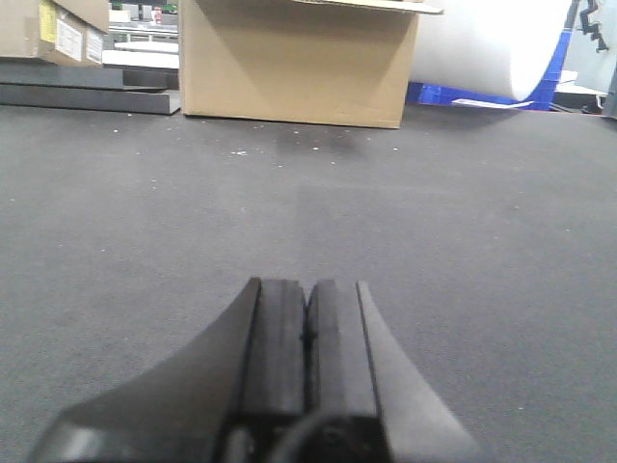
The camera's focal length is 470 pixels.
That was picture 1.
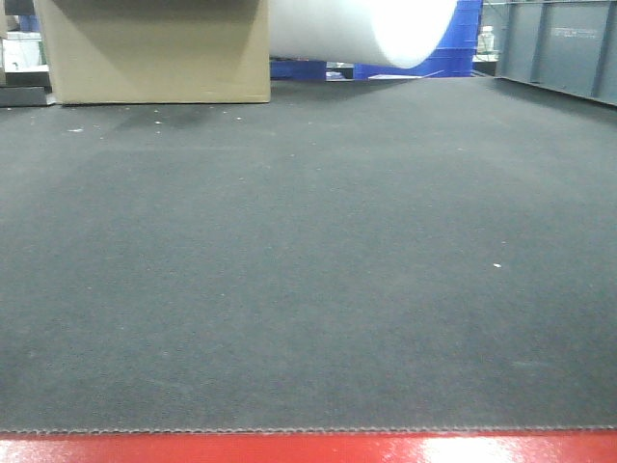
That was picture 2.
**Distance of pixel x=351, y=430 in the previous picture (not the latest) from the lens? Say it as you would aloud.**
Seven centimetres.

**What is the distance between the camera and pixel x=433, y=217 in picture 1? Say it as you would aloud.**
Fifty-six centimetres.

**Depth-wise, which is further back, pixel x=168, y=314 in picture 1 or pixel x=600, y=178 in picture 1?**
Pixel x=600, y=178 in picture 1.

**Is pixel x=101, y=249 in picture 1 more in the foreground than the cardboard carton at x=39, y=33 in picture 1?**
Yes.

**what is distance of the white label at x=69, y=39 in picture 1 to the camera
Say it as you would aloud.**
Ninety-six centimetres.

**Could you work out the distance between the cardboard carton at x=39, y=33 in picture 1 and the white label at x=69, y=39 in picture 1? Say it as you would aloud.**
Ten centimetres.

